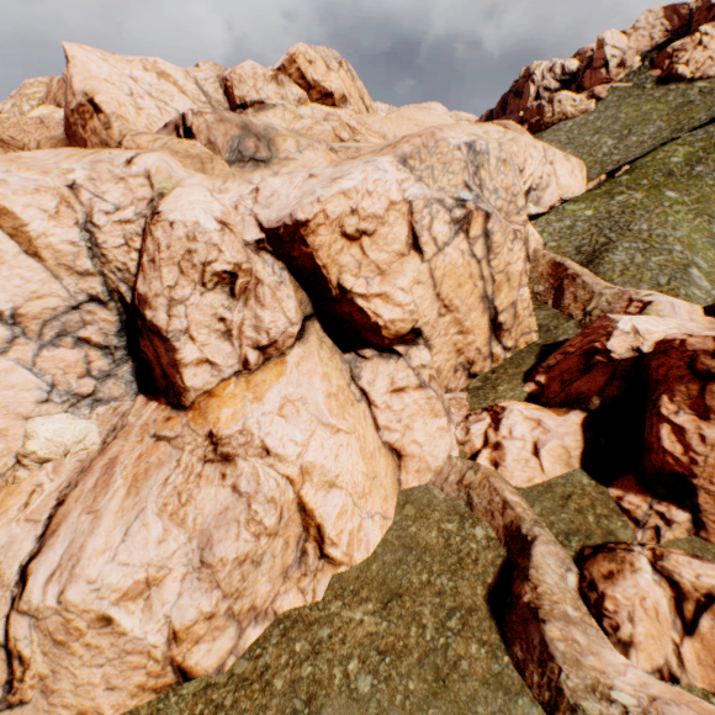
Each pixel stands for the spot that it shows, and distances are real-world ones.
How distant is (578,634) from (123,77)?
4526cm

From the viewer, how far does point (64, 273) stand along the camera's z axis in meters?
21.5

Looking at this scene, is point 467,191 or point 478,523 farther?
point 467,191

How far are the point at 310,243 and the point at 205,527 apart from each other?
13636mm

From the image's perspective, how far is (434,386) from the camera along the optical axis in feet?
73.3

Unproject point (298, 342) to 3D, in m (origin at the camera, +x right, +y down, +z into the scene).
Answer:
(-3.19, -0.86, 21.23)

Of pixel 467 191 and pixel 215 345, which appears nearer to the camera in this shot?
pixel 215 345

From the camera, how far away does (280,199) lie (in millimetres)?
23567

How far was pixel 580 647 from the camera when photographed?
1347cm

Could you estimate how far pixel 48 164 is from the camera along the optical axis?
22.6 m

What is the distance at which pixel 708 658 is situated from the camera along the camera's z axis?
12993mm

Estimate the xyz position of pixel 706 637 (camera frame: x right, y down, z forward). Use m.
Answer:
(11.16, 8.95, 13.23)

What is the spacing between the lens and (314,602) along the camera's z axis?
16542 millimetres

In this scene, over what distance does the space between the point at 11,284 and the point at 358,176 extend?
63.8 ft

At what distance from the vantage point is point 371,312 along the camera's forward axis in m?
20.8

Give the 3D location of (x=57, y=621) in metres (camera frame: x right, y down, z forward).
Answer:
(-11.11, 9.75, 14.56)

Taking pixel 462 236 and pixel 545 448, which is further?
pixel 462 236

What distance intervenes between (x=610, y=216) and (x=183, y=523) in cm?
4287

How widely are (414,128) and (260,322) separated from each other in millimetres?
29320

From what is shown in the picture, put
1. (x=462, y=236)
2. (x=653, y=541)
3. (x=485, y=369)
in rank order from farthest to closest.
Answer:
(x=485, y=369) > (x=462, y=236) > (x=653, y=541)

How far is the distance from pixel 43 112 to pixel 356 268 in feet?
311

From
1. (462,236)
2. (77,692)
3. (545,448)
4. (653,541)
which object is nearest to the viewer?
(77,692)

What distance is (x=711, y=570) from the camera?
1451cm
